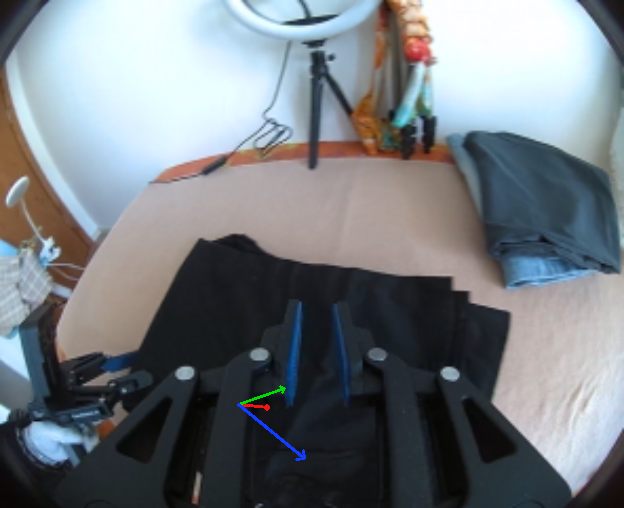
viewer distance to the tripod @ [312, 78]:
32.9 cm
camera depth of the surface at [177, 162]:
61.5 cm
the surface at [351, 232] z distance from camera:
29.6 cm
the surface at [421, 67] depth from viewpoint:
23.9 cm
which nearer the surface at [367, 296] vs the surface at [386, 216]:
the surface at [367, 296]
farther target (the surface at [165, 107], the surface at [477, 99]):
the surface at [165, 107]
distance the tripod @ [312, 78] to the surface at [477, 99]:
30.9 cm
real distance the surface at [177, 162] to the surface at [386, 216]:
63.3 cm
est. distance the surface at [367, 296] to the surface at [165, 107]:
65.6 cm
